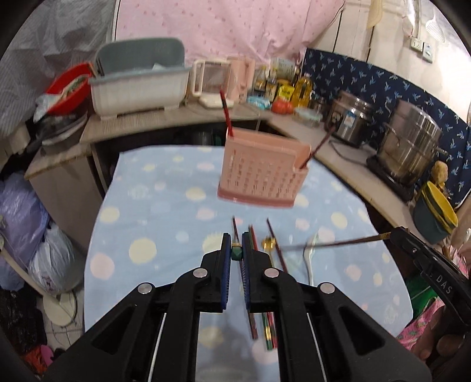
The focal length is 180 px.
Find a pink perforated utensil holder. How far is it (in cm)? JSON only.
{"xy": [264, 173], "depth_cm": 36.1}
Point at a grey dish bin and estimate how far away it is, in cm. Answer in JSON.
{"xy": [138, 85], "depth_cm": 49.2}
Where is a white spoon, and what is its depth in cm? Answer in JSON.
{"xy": [308, 259], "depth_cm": 31.1}
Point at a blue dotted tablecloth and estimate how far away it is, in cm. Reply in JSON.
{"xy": [147, 205], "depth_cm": 35.1}
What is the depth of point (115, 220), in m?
0.303
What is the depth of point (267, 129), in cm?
86.0
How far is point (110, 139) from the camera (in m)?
0.525
